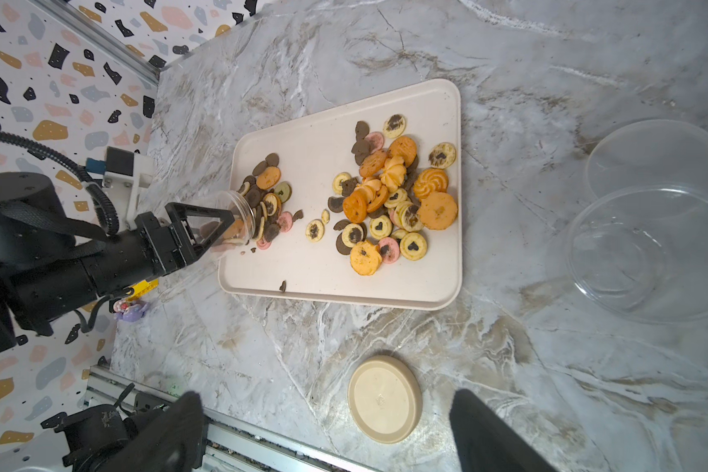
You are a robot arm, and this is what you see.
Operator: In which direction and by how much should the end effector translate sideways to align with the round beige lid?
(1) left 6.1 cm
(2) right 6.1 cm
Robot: (2)
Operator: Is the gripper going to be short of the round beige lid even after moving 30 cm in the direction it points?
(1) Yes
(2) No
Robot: (2)
